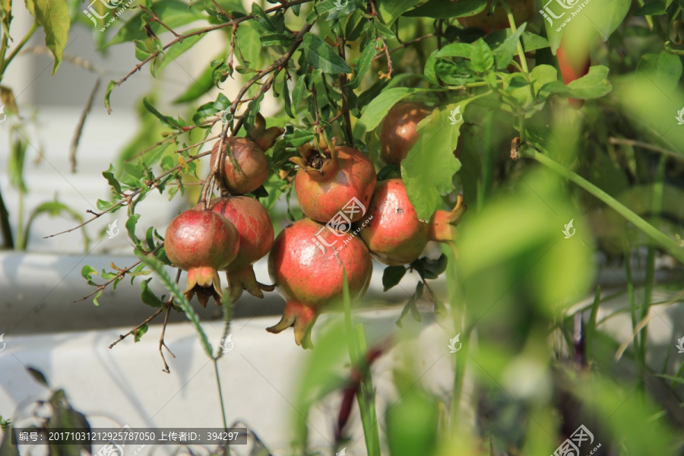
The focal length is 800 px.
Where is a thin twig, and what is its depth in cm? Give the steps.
Pixel: (131, 195)
Opposite edges: (43, 238), (209, 151)
Size in pixels = sqrt((209 - 43)^2 + (238 - 151)^2) = 187 px
Actual size: about 13.6 cm
Distance from the camera = focal length * actual size / size in pixels = 800 * 13.6 / 187 = 58.2 cm
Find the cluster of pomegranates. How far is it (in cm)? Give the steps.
Pixel: (312, 235)
Opposite edges: (173, 263), (460, 199)
Size in pixels = sqrt((460 - 173)^2 + (263 - 199)^2) = 294 px
Actual size: about 21.1 cm
Distance from the camera = focal length * actual size / size in pixels = 800 * 21.1 / 294 = 57.4 cm
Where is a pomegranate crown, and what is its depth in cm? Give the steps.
Pixel: (318, 158)
Opposite edges: (292, 162), (338, 152)
Size in pixels = sqrt((338 - 292)^2 + (162 - 152)^2) = 47 px
Actual size: about 3.4 cm
Distance from the camera = focal length * actual size / size in pixels = 800 * 3.4 / 47 = 57.9 cm
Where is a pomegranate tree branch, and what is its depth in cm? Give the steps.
Pixel: (241, 121)
Opposite edges: (200, 201), (308, 23)
Size in pixels = sqrt((308 - 200)^2 + (201 - 23)^2) = 208 px
Actual size: about 15.0 cm
Distance from the camera = focal length * actual size / size in pixels = 800 * 15.0 / 208 = 57.7 cm
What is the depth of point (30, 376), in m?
0.691
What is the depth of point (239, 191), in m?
0.585
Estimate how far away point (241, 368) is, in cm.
73.4
